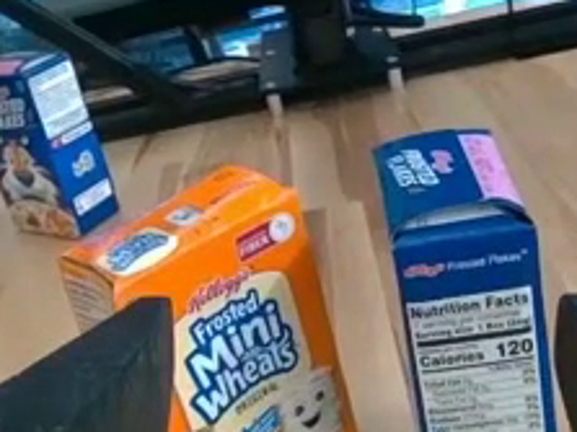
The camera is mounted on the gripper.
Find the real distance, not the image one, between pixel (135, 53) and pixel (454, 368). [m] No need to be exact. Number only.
0.94

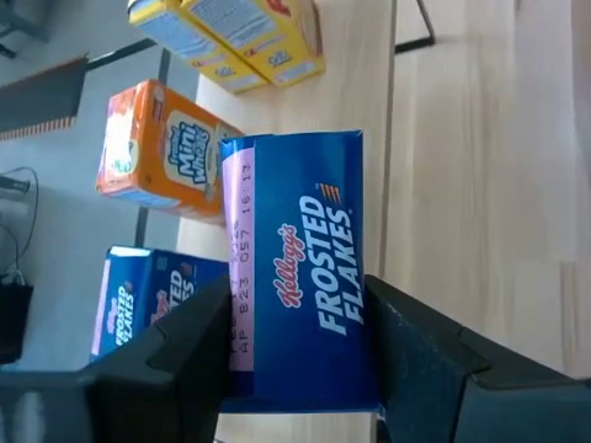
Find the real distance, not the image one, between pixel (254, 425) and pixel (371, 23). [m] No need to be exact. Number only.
0.32

